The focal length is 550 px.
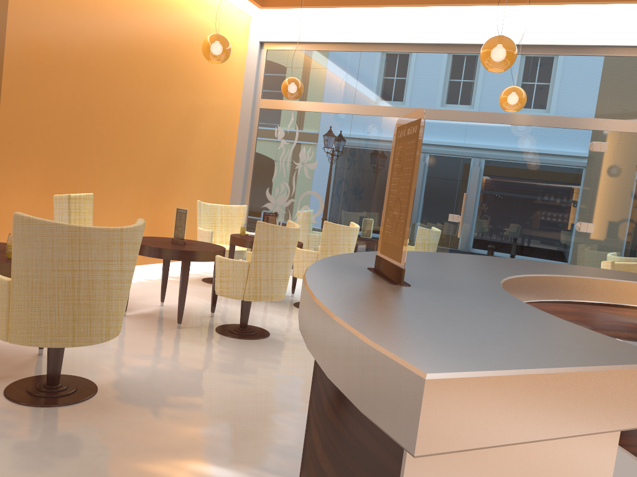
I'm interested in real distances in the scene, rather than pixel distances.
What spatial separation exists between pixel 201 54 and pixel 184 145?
1.26 meters

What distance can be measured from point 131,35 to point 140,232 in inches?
164

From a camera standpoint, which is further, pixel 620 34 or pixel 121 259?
pixel 620 34

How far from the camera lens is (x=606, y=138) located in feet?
22.1

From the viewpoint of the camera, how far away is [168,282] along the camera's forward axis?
6.69 metres

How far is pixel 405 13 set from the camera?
7.51m

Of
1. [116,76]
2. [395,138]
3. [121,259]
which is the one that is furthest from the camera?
[116,76]

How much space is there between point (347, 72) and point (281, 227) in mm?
4308

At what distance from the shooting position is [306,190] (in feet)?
27.3

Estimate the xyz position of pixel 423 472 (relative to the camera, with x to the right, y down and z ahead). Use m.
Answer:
(0.14, 0.32, 0.75)

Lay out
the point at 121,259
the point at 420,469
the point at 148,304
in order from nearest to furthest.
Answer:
the point at 420,469 → the point at 121,259 → the point at 148,304

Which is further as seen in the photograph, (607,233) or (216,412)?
(607,233)

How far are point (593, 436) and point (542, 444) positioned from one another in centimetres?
10

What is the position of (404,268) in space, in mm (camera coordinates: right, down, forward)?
(198, 70, 1276)

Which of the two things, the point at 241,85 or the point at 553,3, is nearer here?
the point at 553,3

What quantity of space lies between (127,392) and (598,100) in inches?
249

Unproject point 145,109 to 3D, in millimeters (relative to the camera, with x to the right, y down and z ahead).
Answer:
(-2101, -1579, 6715)

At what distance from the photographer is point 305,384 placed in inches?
147

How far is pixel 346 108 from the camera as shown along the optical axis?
8.03 metres

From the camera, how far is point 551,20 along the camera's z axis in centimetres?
686

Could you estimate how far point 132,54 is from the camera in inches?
251

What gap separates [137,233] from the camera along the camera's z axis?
301 centimetres

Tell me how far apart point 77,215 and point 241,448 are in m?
3.43
